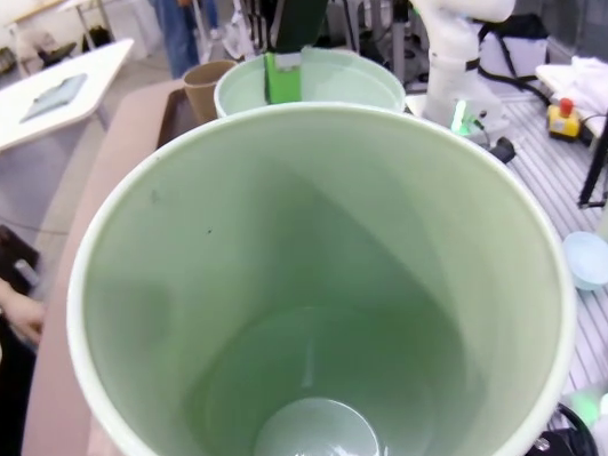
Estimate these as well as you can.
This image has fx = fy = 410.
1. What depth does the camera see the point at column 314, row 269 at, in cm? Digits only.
13.8
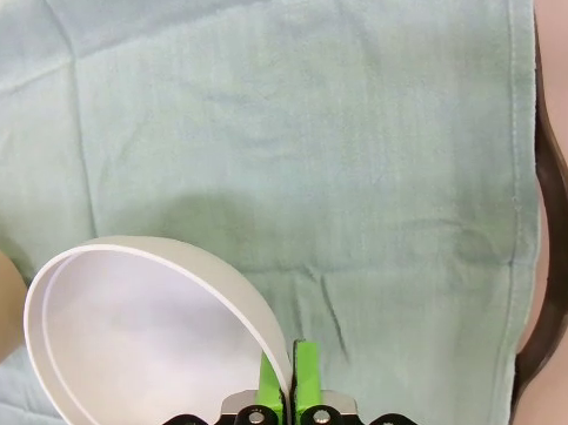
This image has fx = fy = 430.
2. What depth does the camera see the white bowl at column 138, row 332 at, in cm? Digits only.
16.4
